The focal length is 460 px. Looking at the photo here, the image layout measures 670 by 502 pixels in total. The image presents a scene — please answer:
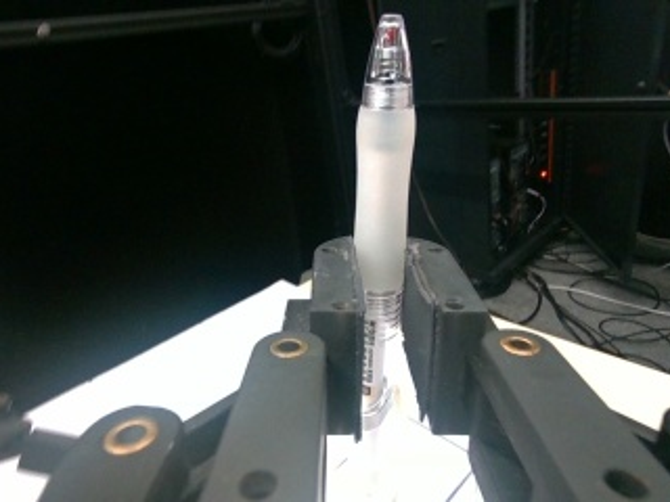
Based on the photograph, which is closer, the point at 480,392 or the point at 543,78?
the point at 480,392

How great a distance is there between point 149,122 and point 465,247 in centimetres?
106.2

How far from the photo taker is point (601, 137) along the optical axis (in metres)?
1.51

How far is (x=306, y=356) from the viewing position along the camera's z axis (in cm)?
6.8

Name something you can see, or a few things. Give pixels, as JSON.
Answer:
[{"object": "frosted pen", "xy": [382, 197]}]

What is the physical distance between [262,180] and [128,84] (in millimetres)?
416

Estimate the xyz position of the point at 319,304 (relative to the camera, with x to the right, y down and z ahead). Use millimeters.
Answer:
(-3, 9, 77)

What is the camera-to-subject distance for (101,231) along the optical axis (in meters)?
0.99

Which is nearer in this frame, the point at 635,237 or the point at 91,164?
the point at 91,164

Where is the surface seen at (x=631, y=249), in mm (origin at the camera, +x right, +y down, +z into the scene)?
(903, -3, 1371)

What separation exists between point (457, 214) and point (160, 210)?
95.3 centimetres

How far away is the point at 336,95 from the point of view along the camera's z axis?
1197 millimetres

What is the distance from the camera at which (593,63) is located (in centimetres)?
152.3

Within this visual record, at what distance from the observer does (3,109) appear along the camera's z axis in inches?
32.94

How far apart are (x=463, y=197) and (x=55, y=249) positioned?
3.846ft

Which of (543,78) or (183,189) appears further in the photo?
(543,78)

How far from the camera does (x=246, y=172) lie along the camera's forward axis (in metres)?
1.24

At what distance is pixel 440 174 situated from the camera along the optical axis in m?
1.53
